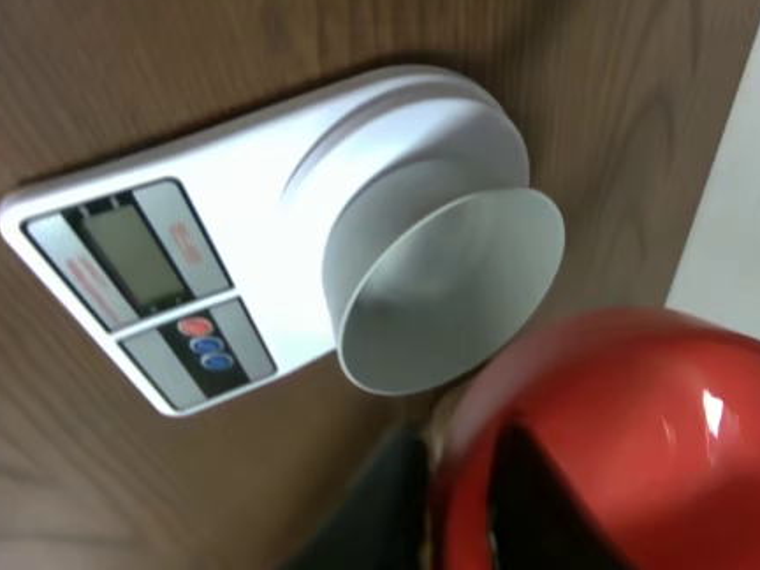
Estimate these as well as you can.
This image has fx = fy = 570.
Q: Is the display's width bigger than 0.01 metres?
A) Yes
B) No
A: A) Yes
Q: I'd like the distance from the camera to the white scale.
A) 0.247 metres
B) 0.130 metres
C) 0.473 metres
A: A) 0.247 metres
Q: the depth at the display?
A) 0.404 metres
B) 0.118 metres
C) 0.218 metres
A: C) 0.218 metres
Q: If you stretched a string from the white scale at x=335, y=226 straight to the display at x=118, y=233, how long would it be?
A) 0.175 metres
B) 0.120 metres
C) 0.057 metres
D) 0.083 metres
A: D) 0.083 metres
